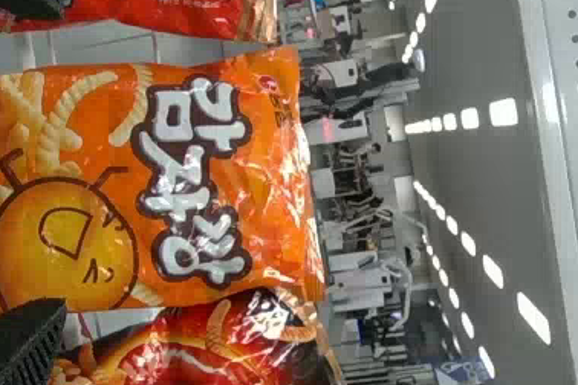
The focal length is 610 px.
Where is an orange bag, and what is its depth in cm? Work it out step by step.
Location: (130, 184)
Opposite edges: (104, 66), (128, 306)
Size in pixels = √((128 − 104)² + (306 − 66)²) = 241 px
Actual size ≈ 13.8 cm
Depth = focal length × actual size / size in pixels = 610 × 13.8 / 241 = 34.9 cm
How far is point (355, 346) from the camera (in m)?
6.120
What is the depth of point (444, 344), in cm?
610.4
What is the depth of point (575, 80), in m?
0.384
